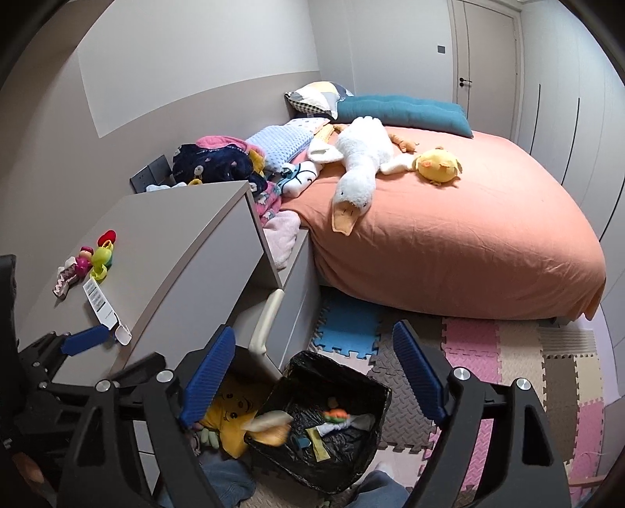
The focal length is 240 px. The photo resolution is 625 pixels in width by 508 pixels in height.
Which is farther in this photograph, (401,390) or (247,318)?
(401,390)

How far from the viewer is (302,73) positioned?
172.3cm

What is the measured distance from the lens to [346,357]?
0.92m

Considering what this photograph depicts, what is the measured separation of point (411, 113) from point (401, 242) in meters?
1.34

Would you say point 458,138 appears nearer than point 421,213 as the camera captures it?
No

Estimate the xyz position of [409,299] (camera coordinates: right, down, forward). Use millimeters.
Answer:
(389, 146, 915)

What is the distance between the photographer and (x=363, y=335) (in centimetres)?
98.1

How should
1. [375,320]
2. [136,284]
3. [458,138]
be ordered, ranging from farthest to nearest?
[458,138] → [375,320] → [136,284]

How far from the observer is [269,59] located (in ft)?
3.89

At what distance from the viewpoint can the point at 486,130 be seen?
2.07 metres

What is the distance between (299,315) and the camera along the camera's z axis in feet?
2.69

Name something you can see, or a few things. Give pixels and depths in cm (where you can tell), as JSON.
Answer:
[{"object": "orange toy", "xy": [335, 414], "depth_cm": 71.8}, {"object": "snack bag", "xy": [270, 423]}]

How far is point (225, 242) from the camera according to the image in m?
0.40

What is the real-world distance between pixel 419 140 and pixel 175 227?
1472 mm

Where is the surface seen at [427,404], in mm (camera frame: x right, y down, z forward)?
(43, 53, 72)

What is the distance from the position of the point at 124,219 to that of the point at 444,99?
3121 mm

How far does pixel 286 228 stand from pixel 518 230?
86.2 centimetres

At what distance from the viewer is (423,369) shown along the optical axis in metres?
0.08
